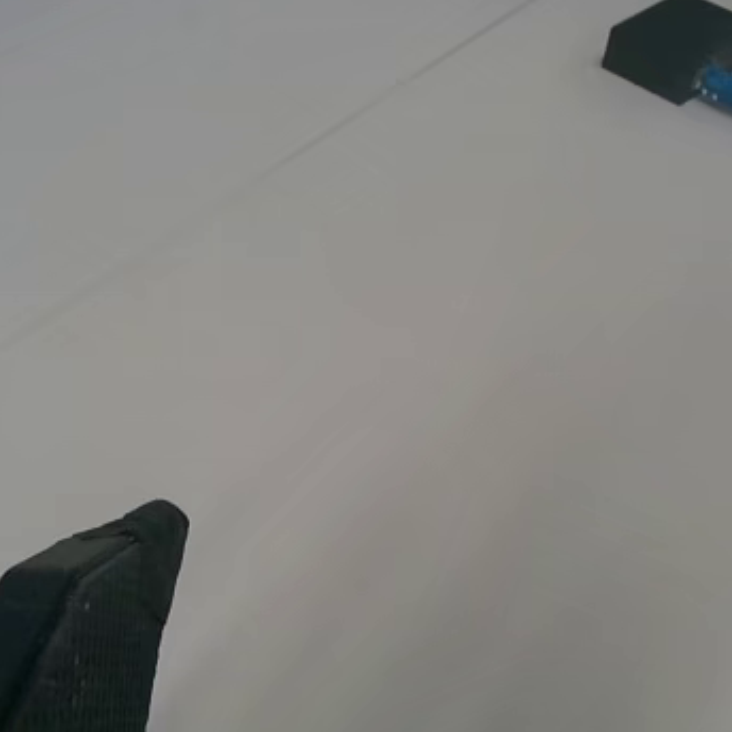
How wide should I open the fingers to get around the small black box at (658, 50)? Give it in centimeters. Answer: 4.9
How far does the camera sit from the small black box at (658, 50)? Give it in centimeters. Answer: 34.8
